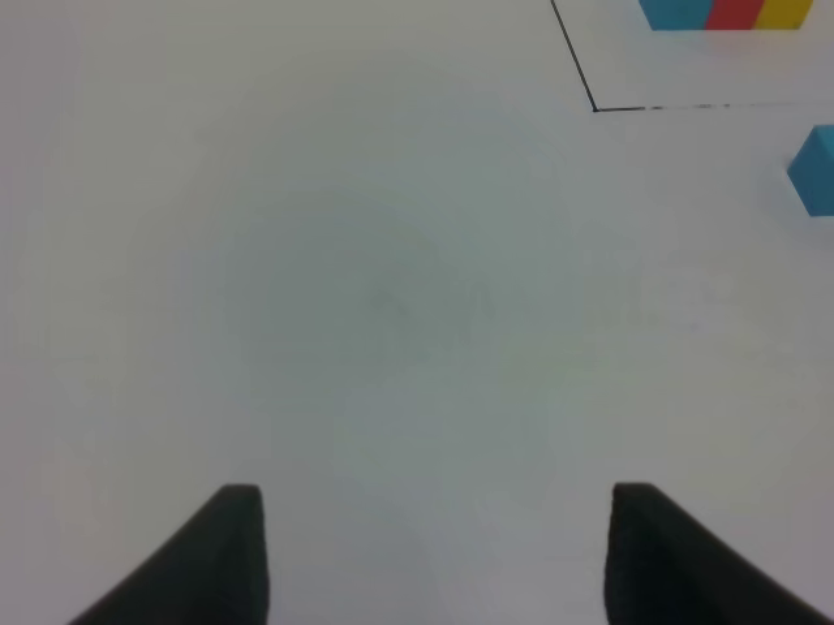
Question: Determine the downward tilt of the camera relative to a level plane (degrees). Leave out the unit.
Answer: 54

